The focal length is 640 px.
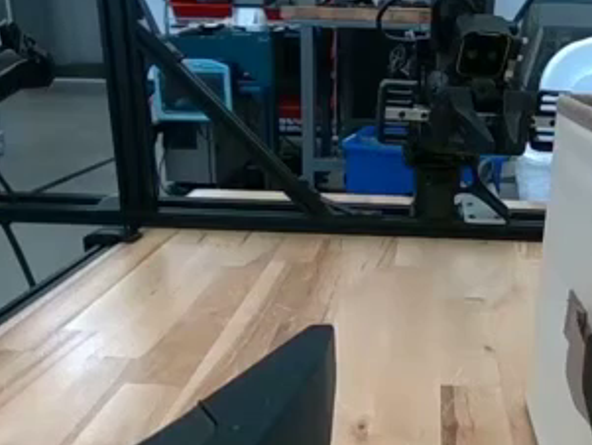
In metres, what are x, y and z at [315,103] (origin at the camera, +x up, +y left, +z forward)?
(0.510, -0.095, 2.797)

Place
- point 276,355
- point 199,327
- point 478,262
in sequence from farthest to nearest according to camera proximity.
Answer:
point 478,262 → point 199,327 → point 276,355

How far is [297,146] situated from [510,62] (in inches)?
92.94

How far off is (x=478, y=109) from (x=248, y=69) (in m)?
2.186

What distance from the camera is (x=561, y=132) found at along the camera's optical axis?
328 mm

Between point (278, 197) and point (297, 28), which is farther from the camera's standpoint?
point (297, 28)

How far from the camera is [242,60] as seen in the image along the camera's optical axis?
2651mm

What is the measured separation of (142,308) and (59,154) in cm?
406.8

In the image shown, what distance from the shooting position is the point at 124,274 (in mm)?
659

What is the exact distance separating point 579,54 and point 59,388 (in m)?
1.626

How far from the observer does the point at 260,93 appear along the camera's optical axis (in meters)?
2.672

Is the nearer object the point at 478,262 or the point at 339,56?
the point at 478,262

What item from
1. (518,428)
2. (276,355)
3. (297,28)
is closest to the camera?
(276,355)

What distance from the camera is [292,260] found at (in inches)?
26.71

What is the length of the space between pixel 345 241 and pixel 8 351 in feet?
1.167

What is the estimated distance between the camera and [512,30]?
1.832 ft

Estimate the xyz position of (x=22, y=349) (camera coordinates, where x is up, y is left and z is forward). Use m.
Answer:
(-0.097, 0.203, 0.519)

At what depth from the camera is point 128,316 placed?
56.8 cm

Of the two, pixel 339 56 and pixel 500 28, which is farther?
pixel 339 56

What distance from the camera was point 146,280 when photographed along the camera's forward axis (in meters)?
0.646

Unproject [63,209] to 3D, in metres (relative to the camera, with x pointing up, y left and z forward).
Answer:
(0.014, 0.276, 0.833)

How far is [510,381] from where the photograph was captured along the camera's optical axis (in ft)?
1.423

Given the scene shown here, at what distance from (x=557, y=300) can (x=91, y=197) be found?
0.679 m
